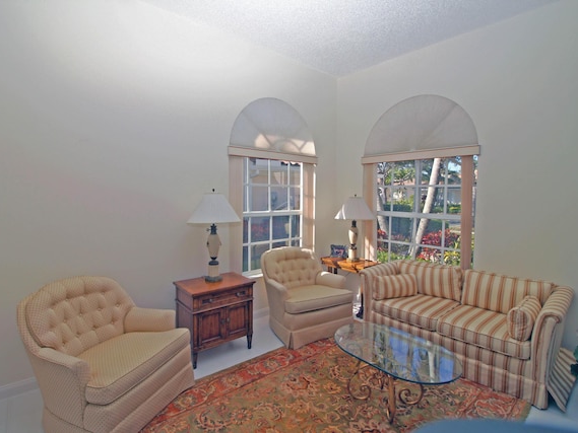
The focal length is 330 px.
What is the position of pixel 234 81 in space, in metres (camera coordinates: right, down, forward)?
(-0.63, -1.56, 3.73)

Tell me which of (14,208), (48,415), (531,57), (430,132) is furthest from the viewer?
(430,132)

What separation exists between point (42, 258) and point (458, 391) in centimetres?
353

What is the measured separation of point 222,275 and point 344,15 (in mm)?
2925

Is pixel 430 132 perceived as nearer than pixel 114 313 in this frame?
No

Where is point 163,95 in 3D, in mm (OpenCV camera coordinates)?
(-1255, -1203, 3212)

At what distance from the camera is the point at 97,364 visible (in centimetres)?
216

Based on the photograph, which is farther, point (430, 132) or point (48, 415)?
point (430, 132)

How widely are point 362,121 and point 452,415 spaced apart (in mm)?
3622

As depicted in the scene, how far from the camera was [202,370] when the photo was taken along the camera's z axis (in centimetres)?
291

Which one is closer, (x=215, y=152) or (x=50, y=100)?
(x=50, y=100)

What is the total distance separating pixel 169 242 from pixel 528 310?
3.23m

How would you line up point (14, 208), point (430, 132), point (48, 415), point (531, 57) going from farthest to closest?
point (430, 132), point (531, 57), point (14, 208), point (48, 415)

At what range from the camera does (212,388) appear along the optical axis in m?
2.63

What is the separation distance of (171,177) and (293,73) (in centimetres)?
221

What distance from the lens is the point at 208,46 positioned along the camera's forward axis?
11.5ft

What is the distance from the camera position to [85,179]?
9.18 ft

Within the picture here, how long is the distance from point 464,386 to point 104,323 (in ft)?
9.77

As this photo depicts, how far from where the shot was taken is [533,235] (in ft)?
10.5

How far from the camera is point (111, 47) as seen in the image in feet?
9.44

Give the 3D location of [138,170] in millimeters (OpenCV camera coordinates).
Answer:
(-1443, -438, 3092)

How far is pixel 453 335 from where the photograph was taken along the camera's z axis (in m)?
2.88

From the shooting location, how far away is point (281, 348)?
3.34 meters
